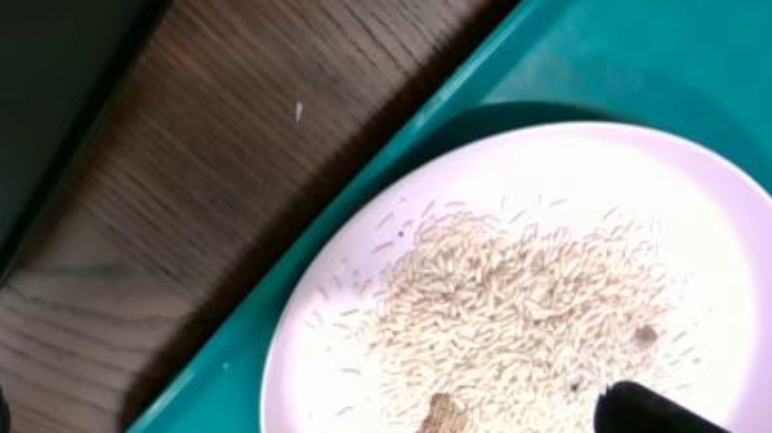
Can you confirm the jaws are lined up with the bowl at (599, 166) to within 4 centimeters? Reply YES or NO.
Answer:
NO
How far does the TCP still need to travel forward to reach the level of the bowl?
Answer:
10.2 centimeters
